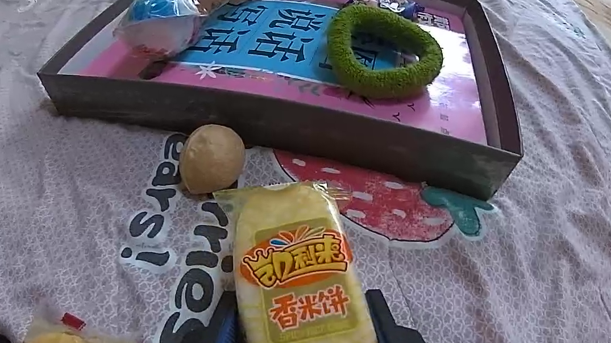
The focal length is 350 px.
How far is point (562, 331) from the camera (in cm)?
11.9
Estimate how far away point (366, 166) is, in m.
0.175
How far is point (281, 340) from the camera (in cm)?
9.4
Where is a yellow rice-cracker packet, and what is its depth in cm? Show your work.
Position in the image: (302, 306)
Opposite edges: (238, 303), (354, 271)
Size in the image = sqrt((354 - 238)^2 + (303 - 271)^2) = 120 px
Physical size: about 3.7 cm
Distance from the camera = focal length * physical size / size in the image = 350 * 3.7 / 120 = 10.8 cm
